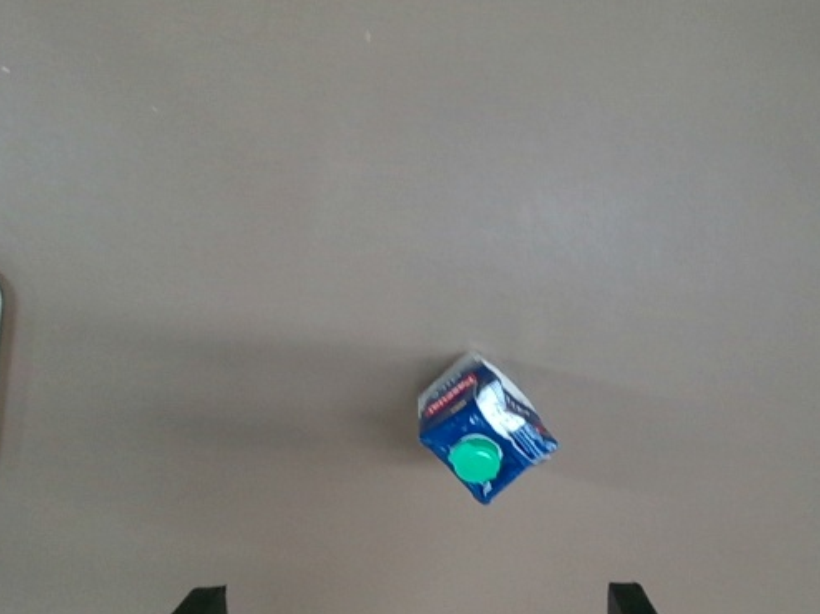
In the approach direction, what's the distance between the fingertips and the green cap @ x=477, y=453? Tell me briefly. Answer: Looking down the gripper's axis, the fingertips are behind the green cap @ x=477, y=453 by 0.240 m.
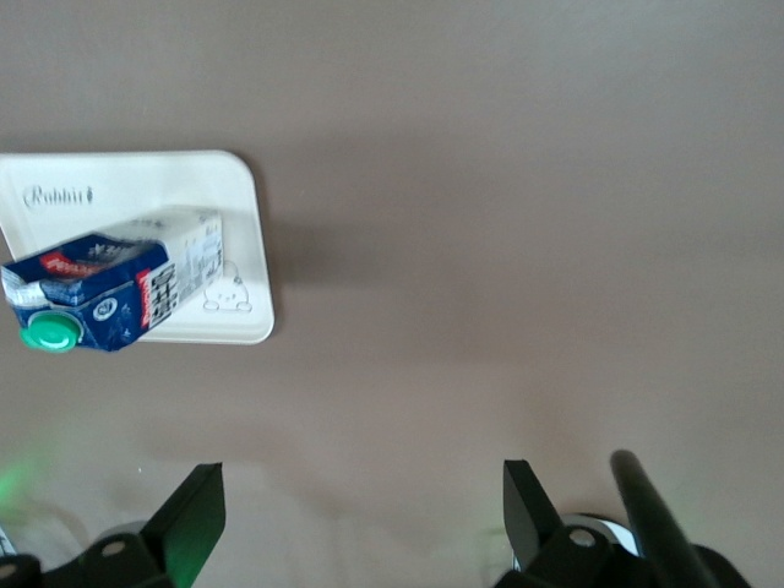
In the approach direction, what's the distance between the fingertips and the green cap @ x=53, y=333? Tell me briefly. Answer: Looking down the gripper's axis, the fingertips are behind the green cap @ x=53, y=333 by 0.164 m.
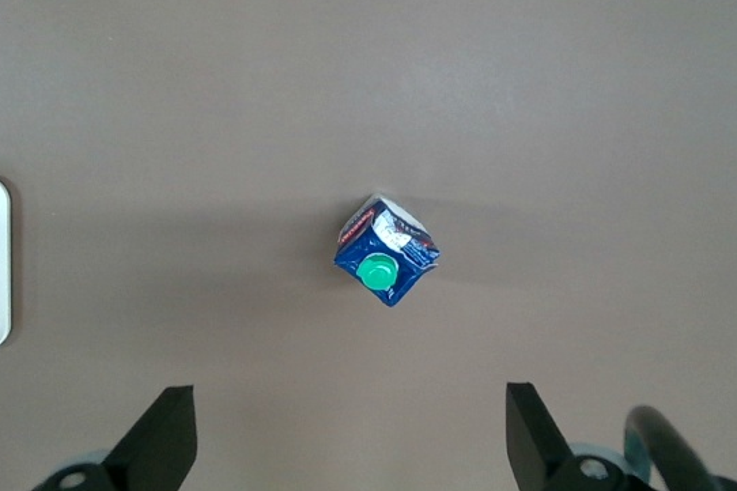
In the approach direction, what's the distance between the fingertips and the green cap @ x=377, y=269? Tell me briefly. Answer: Looking down the gripper's axis, the fingertips are behind the green cap @ x=377, y=269 by 0.272 m.
